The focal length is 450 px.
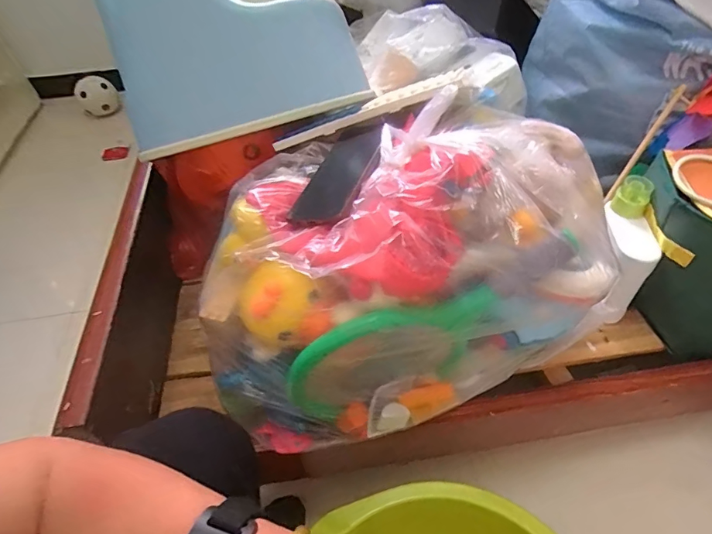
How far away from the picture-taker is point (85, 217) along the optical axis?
157.7 centimetres

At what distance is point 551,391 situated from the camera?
62.8 cm

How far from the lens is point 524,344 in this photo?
52.1cm

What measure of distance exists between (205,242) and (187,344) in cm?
16.5

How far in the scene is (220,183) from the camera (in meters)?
0.673

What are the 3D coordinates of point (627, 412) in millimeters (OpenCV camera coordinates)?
(443, 237, 688)

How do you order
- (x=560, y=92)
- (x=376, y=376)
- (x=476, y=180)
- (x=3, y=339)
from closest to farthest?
(x=476, y=180)
(x=376, y=376)
(x=560, y=92)
(x=3, y=339)

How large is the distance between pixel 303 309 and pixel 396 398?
16.7cm

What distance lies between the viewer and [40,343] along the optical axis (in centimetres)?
147.7

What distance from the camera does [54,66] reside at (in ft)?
5.027

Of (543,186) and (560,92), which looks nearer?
(543,186)

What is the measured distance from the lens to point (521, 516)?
1.771 feet

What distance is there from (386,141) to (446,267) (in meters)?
0.151

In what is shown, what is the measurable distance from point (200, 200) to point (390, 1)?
0.701 m

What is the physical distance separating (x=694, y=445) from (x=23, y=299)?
177.0 centimetres

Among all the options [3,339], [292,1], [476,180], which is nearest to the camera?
[476,180]

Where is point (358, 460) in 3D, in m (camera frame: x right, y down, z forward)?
(0.006, 0.304, 0.703)

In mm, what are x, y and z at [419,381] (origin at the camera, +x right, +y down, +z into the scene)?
(79, 140, 542)

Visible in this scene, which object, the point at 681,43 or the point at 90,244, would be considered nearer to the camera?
the point at 681,43

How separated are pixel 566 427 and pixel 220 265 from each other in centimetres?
58.6

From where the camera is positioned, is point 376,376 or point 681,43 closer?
point 376,376

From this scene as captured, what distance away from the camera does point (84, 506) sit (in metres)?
0.280

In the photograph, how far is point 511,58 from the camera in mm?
801
